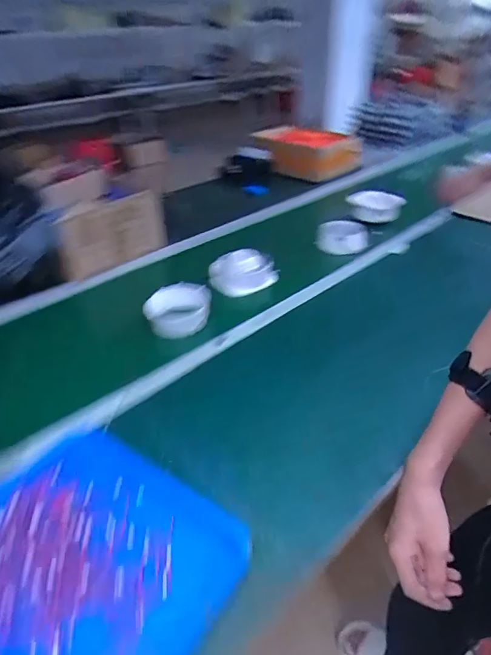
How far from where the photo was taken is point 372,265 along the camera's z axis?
1120 mm

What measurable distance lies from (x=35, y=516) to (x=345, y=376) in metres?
0.56

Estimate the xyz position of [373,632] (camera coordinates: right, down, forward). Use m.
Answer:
(0.307, 0.729, 1.039)

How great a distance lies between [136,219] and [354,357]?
0.66 meters

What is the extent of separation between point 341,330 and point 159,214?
615 mm

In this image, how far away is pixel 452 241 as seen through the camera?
1190 millimetres

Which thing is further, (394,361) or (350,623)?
(350,623)

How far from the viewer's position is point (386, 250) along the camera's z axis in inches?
46.58

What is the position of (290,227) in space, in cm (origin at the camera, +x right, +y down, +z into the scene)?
(15.4, -34.1, 148.5)

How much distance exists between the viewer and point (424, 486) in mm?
467

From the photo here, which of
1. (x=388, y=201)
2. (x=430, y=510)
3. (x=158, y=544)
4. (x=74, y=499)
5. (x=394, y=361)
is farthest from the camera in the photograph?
(x=388, y=201)

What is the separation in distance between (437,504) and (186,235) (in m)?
1.07

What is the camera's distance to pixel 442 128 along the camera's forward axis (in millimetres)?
1950

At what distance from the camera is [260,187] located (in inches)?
61.71

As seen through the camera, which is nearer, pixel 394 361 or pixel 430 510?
pixel 430 510

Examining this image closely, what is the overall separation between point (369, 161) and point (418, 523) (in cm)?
149.5

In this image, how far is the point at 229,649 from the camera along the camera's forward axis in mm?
465

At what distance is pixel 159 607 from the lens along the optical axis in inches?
19.11

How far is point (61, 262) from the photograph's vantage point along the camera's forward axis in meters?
1.03

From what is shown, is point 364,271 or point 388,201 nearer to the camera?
point 364,271

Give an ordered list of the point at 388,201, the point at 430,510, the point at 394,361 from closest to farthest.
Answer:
the point at 430,510
the point at 394,361
the point at 388,201

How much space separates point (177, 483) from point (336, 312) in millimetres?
554

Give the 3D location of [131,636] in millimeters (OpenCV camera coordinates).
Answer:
(-123, 331, 466)
